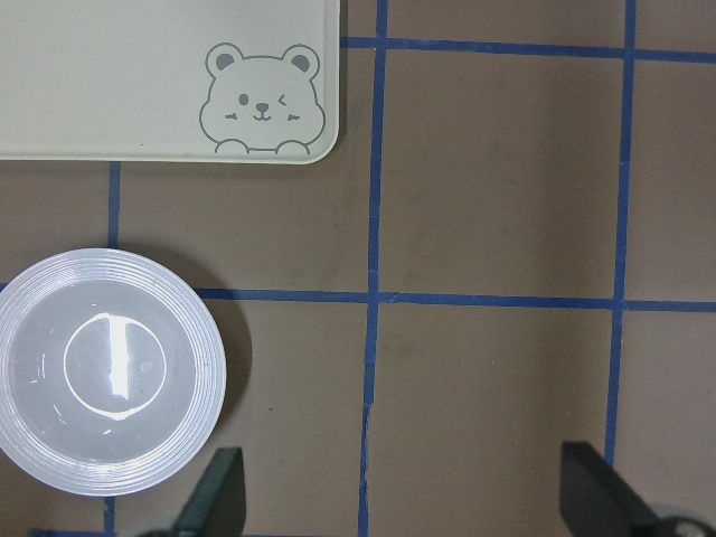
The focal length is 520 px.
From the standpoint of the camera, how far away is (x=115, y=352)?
482 millimetres

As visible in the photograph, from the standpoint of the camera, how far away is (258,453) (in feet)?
1.63

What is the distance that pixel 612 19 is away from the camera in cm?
49.0

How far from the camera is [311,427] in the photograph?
0.50 m

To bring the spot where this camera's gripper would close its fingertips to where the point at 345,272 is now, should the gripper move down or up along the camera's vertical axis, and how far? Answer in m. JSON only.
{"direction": "up", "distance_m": 0.053}

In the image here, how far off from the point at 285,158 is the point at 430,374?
0.812 feet

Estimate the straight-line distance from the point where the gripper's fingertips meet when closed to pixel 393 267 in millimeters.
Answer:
340

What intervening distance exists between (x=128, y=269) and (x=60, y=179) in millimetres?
113

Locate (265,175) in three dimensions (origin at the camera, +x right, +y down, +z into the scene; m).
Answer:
(-0.093, -0.085, 0.486)

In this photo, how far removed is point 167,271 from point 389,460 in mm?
275

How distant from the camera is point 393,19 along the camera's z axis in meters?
0.48

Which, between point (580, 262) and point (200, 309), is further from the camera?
point (580, 262)

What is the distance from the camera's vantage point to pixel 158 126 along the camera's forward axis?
479 millimetres

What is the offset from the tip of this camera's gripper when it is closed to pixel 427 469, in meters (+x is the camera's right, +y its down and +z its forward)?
(0.051, 0.139, 0.344)

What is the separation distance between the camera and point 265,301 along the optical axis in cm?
49.2

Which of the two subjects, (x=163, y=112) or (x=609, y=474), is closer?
(x=609, y=474)

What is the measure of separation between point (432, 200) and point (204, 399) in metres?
0.28

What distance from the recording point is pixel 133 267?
45.9 cm

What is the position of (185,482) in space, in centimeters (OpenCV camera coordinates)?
(-17.3, 21.0, 49.7)

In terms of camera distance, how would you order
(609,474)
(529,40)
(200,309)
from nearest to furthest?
(609,474)
(200,309)
(529,40)

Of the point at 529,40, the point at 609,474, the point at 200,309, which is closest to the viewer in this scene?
the point at 609,474

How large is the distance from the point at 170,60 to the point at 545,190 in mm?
372

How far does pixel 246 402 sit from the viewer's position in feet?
1.62

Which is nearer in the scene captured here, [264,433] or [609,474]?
[609,474]

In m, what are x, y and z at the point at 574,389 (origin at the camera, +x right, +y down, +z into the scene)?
(0.205, 0.122, 0.505)

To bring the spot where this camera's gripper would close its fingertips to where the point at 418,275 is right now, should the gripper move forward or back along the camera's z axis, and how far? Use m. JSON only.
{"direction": "forward", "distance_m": 0.336}

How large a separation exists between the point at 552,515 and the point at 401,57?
46.8 centimetres
